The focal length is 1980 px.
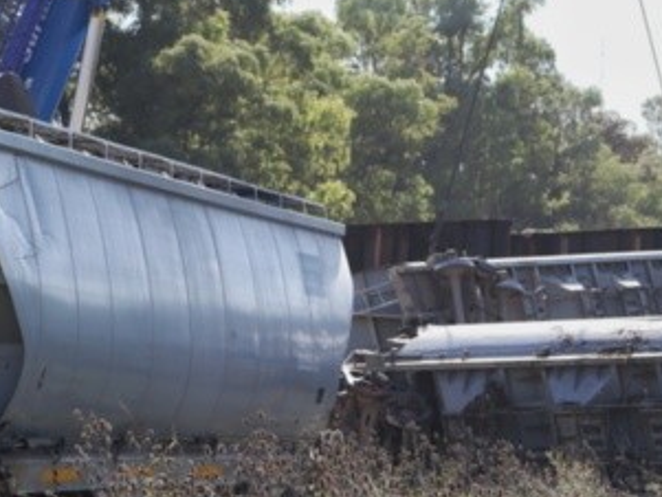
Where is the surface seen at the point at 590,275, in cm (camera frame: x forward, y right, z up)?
(2642, 347, -37)

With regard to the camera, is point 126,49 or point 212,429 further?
point 126,49

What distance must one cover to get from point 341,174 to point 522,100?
41.3 ft

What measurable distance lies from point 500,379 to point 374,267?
8.70 meters

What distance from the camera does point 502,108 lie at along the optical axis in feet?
212

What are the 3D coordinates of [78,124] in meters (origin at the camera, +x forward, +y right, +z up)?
(20.96, -2.67, 1.31)

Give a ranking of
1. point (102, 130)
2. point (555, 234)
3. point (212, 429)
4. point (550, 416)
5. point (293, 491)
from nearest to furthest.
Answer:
1. point (293, 491)
2. point (212, 429)
3. point (550, 416)
4. point (555, 234)
5. point (102, 130)

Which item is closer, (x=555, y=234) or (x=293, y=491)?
(x=293, y=491)

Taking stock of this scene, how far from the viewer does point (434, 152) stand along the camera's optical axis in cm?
6298

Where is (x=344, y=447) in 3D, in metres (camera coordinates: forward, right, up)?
(13.93, 0.09, -1.39)

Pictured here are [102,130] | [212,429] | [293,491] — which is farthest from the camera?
[102,130]

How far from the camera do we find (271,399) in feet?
58.1

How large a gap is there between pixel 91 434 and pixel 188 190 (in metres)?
3.70

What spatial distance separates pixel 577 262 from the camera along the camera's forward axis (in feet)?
86.9

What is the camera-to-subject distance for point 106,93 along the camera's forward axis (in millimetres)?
38316

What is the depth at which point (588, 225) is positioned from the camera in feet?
231

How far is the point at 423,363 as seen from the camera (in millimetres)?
22758

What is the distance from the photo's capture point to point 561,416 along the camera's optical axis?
2186 centimetres

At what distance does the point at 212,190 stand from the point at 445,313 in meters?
8.61

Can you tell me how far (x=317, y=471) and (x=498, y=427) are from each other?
851 centimetres

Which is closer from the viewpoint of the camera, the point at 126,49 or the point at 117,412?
the point at 117,412

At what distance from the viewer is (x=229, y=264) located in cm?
1711

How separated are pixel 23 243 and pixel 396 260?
1750cm
